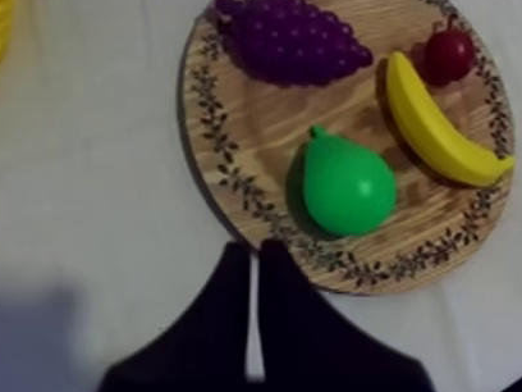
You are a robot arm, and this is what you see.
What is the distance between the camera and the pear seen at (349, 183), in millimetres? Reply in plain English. From the lens, the pear seen at (349, 183) is about 369 mm away.
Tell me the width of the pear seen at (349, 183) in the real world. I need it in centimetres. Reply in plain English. The width of the pear seen at (349, 183) is 7.6 cm.
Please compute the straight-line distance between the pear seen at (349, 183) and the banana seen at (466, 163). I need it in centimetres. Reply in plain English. From the pear seen at (349, 183) to the banana seen at (466, 163) it is 13.2 cm.
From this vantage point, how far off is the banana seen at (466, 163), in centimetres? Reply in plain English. In this image, the depth of the banana seen at (466, 163) is roughly 41.8 cm.
